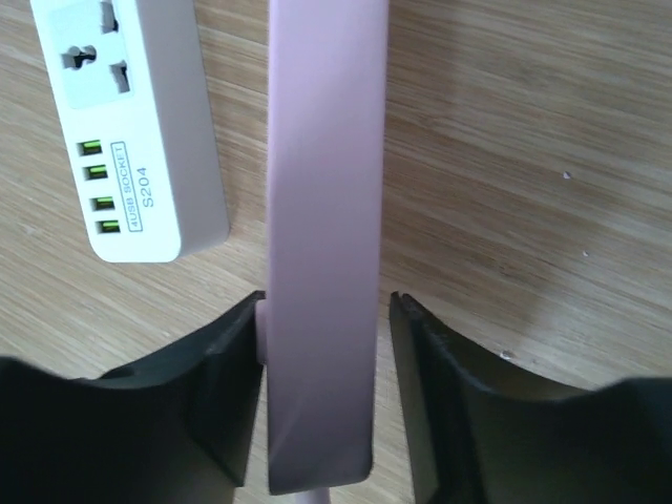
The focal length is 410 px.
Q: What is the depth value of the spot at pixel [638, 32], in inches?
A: 4.5in, roughly.
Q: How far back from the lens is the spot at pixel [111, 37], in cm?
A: It's roughly 14.0cm from the lens.
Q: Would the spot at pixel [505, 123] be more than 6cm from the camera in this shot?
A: Yep.
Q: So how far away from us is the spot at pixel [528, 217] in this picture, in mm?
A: Depth: 137mm.
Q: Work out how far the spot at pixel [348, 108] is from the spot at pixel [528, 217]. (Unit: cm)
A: Roughly 7.6cm.
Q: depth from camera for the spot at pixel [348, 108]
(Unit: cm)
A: It's about 10.0cm away.
